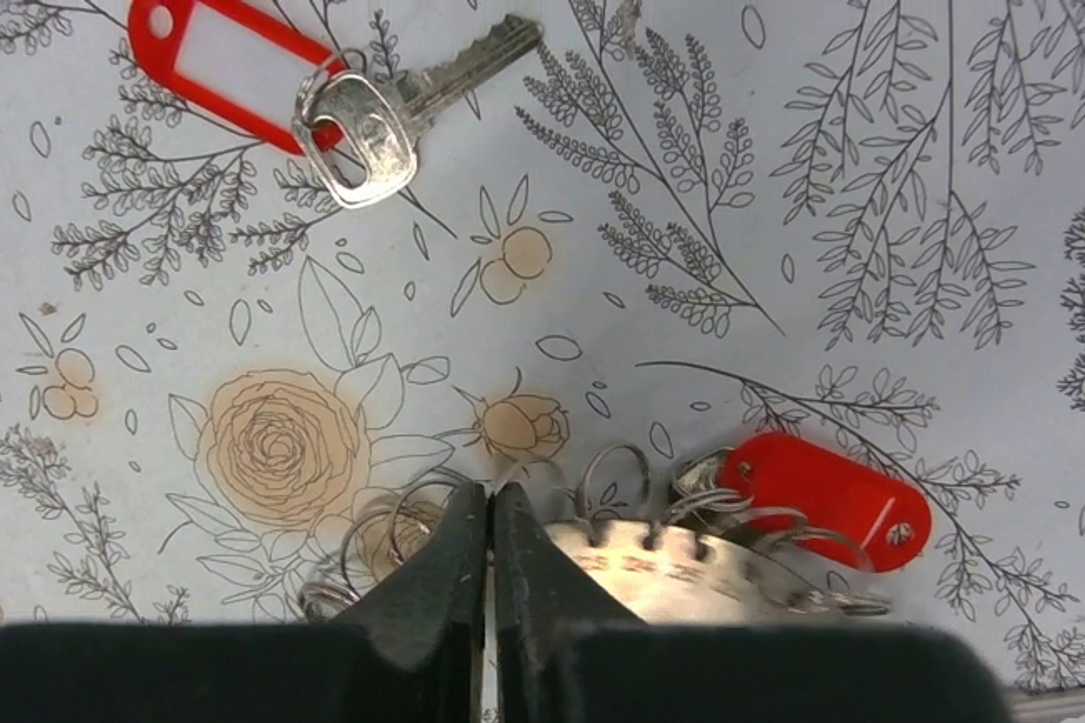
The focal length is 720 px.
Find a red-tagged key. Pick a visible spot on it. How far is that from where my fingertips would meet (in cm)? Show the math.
Where the fingertips would meet: pixel (491, 496), depth ≈ 14.9 cm
Red-tagged key: pixel (780, 470), depth ≈ 15.6 cm
Ahead = object depth − fingertip depth = 15.6 − 14.9 = 0.7 cm
Right of the fingertips ≈ 6.3 cm
Down from the fingertips ≈ -0.5 cm
Distance = √(ahead² + right² + down²) = √(0.7² + 6.3² + (-0.5)²) = 6.4 cm
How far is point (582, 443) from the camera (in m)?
0.162
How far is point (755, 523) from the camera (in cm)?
15.8
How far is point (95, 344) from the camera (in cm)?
16.4
